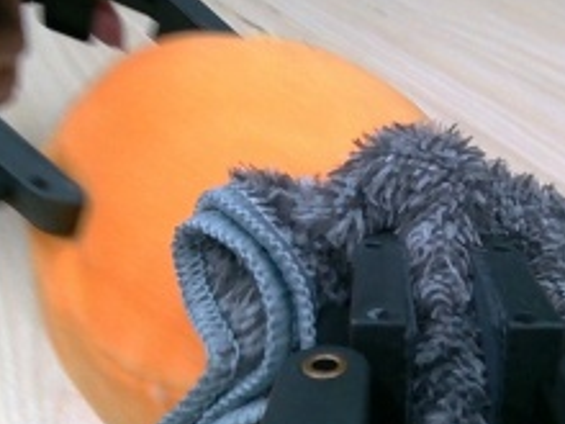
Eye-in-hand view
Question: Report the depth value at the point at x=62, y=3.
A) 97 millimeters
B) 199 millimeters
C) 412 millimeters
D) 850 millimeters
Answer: B) 199 millimeters

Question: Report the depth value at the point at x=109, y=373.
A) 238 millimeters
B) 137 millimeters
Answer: B) 137 millimeters

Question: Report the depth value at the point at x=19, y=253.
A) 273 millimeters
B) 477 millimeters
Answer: A) 273 millimeters

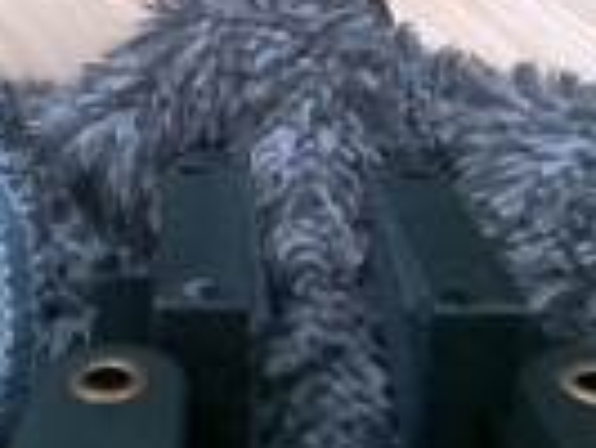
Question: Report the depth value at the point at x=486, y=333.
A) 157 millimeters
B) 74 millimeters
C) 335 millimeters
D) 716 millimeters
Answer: B) 74 millimeters

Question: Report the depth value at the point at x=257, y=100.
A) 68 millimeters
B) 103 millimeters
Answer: B) 103 millimeters

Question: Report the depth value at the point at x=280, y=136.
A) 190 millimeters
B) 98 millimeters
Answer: B) 98 millimeters

